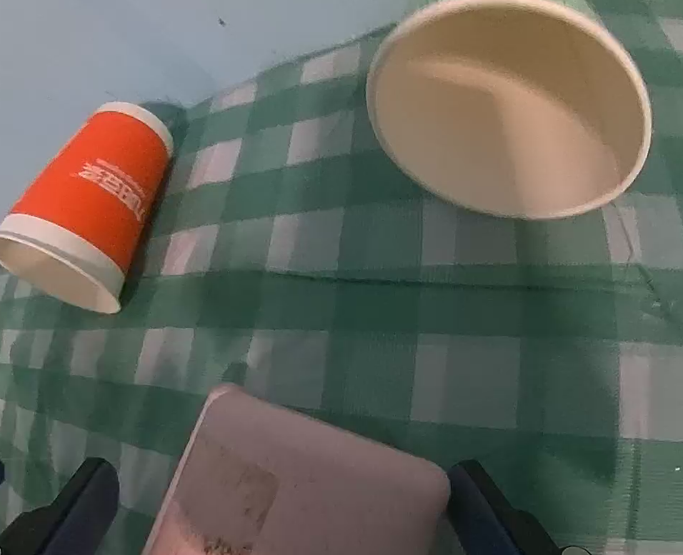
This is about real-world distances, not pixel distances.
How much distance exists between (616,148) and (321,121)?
0.144 metres

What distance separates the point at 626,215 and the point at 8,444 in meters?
0.385

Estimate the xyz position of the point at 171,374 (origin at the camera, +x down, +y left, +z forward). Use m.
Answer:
(0.044, 0.079, 0.192)

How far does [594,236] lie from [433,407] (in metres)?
0.084

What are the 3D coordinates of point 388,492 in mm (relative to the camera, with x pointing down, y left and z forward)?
(46, -11, 88)

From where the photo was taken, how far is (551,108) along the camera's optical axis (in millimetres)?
154

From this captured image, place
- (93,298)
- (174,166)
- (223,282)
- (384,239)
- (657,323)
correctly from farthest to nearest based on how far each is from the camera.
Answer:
(174,166)
(93,298)
(223,282)
(384,239)
(657,323)

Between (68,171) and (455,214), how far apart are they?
0.616 feet

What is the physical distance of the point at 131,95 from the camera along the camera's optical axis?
26.8 cm

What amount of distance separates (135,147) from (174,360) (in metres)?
0.123

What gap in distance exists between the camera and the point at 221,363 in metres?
0.182

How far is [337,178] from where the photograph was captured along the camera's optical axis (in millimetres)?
198

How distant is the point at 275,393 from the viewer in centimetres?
16.5

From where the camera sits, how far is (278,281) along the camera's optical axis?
187mm

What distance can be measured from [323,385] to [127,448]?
0.109m

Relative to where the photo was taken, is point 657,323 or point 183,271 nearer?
point 657,323

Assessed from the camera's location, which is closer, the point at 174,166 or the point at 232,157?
the point at 232,157

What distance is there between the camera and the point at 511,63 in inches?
6.09

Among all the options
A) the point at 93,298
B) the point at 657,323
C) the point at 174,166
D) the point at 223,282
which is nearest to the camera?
the point at 657,323

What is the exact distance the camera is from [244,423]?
0.098m

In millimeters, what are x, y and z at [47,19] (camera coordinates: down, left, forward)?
(-172, 171, 196)

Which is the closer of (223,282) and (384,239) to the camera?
(384,239)

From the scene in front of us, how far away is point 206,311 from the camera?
0.198 meters
